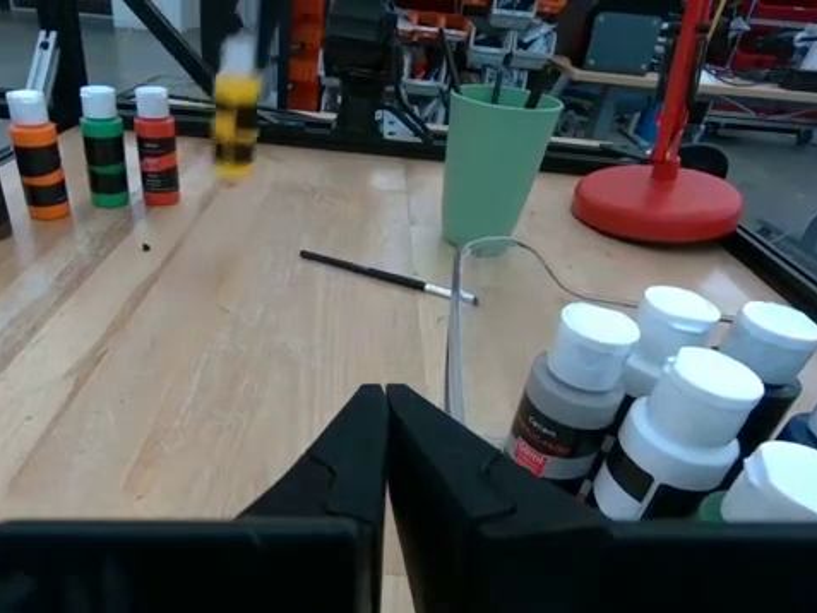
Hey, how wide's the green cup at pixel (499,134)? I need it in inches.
roughly 2.9 inches

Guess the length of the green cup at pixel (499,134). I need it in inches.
roughly 4.9 inches

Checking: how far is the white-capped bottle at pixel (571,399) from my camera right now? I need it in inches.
roughly 7.8 inches

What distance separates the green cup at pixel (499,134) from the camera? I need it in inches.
roughly 16.5 inches

